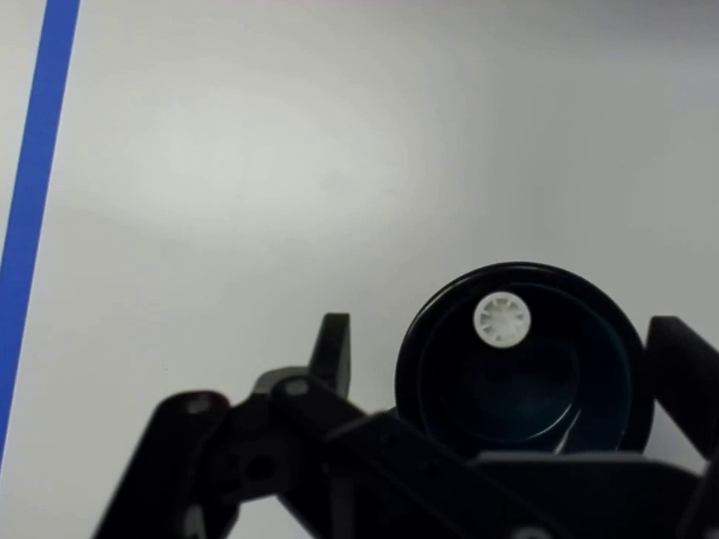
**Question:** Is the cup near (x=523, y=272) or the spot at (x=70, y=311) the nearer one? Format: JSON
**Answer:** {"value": "cup near (x=523, y=272)"}

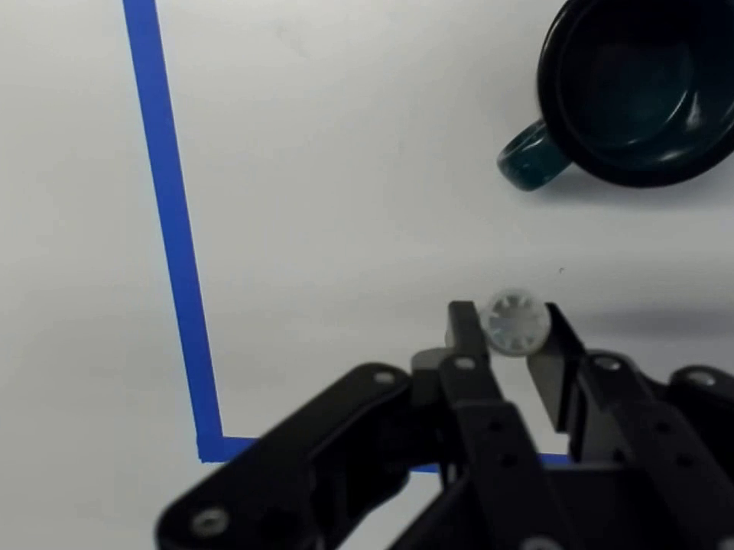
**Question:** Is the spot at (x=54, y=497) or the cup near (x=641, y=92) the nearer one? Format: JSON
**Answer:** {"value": "cup near (x=641, y=92)"}

